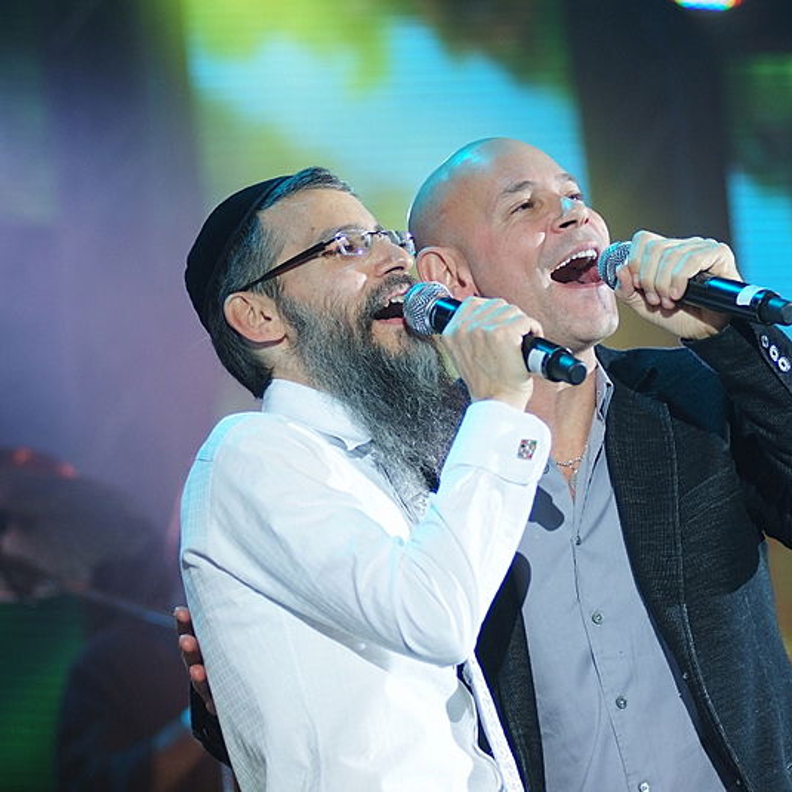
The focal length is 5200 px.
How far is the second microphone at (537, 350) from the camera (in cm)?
483.4
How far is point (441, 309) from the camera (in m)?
4.808
